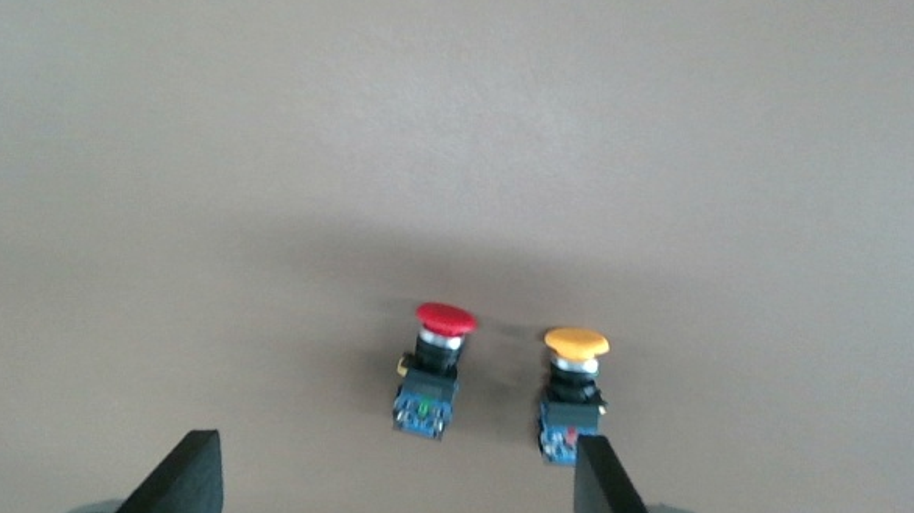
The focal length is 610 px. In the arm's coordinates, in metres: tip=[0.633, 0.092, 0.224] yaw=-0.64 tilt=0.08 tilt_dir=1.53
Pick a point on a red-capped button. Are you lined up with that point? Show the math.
Red-capped button: pixel (445, 320)
Going straight down, the gripper lands at: (438, 310)
Gap right in the image ≈ 0.004 m
Gap up in the image ≈ -0.006 m
Image right, in the arm's axes = (cos(yaw), sin(yaw)) = (cos(-0.64), sin(-0.64)) = (0.802, -0.597)
Image up, in the arm's axes = (-sin(yaw), cos(yaw)) = (0.597, 0.802)
Move = gap right * image right + gap up * image up = 0.004 * (0.802, -0.597) + (-0.006) * (0.597, 0.802) = (0.000, -0.007) m
Target = tip + move = (0.633, 0.092) + (0.000, -0.007) = (0.633, 0.085) m
Distance to move = sqrt(0.000^2 + (-0.007)^2) = 0.007 m
Lined up (within 0.02 m)? 0.007 < 0.02, so yes
